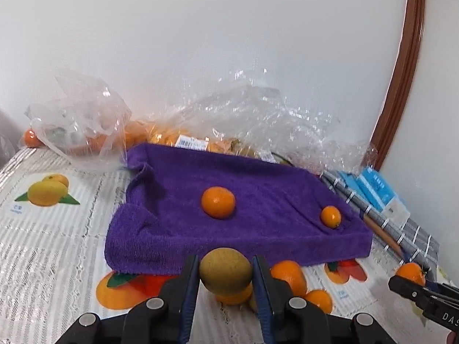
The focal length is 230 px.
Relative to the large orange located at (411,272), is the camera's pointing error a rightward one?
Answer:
No.
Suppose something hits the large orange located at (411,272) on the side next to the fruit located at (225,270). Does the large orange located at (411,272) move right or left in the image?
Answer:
Right.
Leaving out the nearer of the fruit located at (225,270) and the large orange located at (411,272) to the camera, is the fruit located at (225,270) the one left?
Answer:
No.
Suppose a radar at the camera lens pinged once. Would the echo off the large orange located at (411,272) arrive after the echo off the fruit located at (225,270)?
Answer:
Yes.
